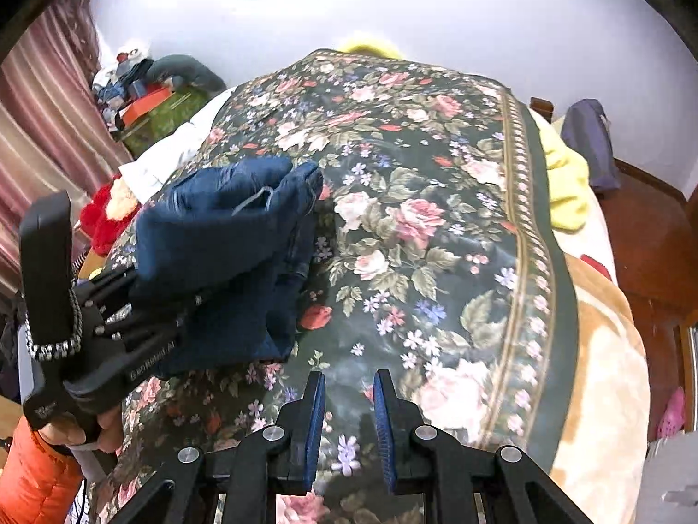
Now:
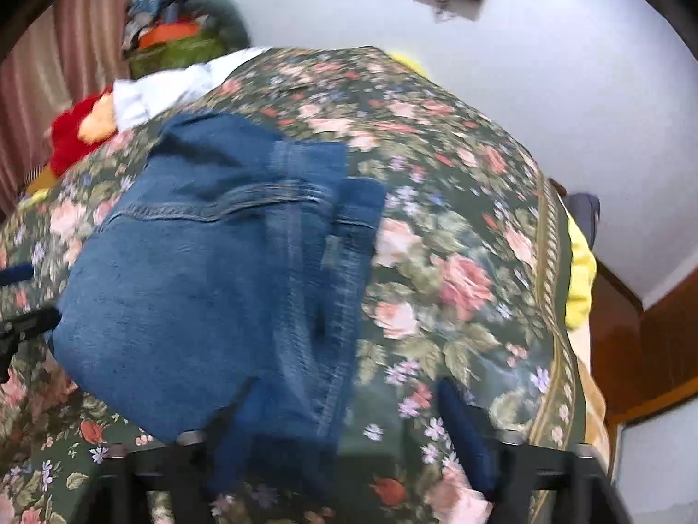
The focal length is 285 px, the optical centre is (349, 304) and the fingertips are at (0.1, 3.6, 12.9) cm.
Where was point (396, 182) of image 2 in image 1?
[350, 164]
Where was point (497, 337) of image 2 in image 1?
[455, 253]
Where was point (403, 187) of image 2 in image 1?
[356, 165]
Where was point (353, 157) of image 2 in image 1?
[314, 158]
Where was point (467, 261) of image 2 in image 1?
[419, 202]
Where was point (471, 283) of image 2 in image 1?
[422, 217]
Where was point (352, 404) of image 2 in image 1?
[341, 333]
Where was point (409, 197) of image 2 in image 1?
[362, 171]
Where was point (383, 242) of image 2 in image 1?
[348, 213]
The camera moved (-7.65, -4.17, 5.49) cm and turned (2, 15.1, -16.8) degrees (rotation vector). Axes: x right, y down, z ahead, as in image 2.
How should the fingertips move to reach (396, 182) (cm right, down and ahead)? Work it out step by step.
Same point in image 1: (350, 164)
Lens distortion: small
Corrected for the turn = (350, 164) rotated by (-2, -15.1, 16.8) degrees = (315, 169)
Disparity in x = 315 - 396 = -81 px
Pixels from centre = 315 - 349 = -34 px
Depth = (focal length · move right - pixels from centre · move ahead) / disparity = (285 · (-7.65) - (-34) · 5.49) / (-81) = (-2180.25 - (-186.66)) / (-81) = -1993.59 / (-81) = 24.6 cm
Right of the camera ≈ 4.4 cm
Down from the camera ≈ -11.3 cm
From the fingertips = (right, down, depth) - fingertips = (4.4, -11.3, 24.6) - (0.1, 3.6, 12.9) = (4.3, -14.9, 11.7) cm
Between the fingers? no
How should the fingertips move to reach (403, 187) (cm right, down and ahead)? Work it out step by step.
Same point in image 1: (356, 165)
Lens distortion: small
Corrected for the turn = (356, 165) rotated by (-2, -15.1, 16.8) degrees = (320, 173)
Disparity in x = 320 - 403 = -83 px
Pixels from centre = 320 - 349 = -29 px
Depth = (focal length · move right - pixels from centre · move ahead) / disparity = (285 · (-7.65) - (-29) · 5.49) / (-83) = (-2180.25 - (-159.21)) / (-83) = -2021.04 / (-83) = 24.3 cm
Right of the camera ≈ 5.0 cm
Down from the camera ≈ -10.8 cm
From the fingertips = (right, down, depth) - fingertips = (5.0, -10.8, 24.3) - (0.1, 3.6, 12.9) = (4.9, -14.4, 11.4) cm
Between the fingers? no
